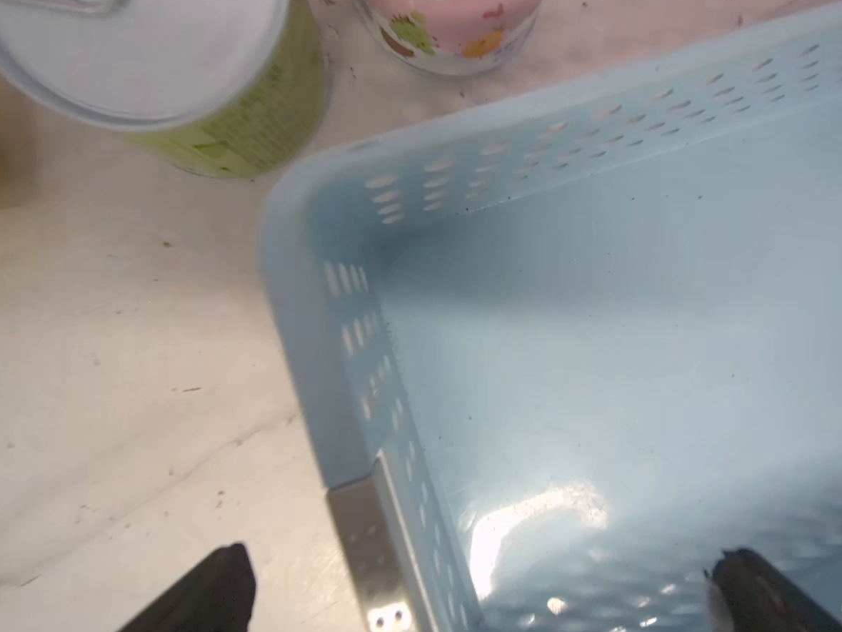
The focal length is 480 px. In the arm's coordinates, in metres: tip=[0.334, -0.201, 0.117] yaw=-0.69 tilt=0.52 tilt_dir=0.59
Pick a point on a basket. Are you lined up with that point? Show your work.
Basket: pixel (712, 299)
Spot straight below the gripper: (449, 446)
Error right in the picture ≈ 0.112 m
Error up in the picture ≈ 0.054 m
Picture right, in the arm's axes = (cos(yaw), sin(yaw)) = (cos(-0.69), sin(-0.69)) = (0.771, -0.637)
Picture up, in the arm's axes = (-sin(yaw), cos(yaw)) = (0.637, 0.771)
Move = error right × picture right + error up × picture up = 0.112 × (0.771, -0.637) + 0.054 × (0.637, 0.771) = (0.121, -0.030) m
Target = tip + move = (0.334, -0.201) + (0.121, -0.030) = (0.455, -0.231) m
Length of the move = √(0.121² + (-0.030)²) = 0.125 m
Lined up (within 0.02 m)? 0.125 ≥ 0.02, so no
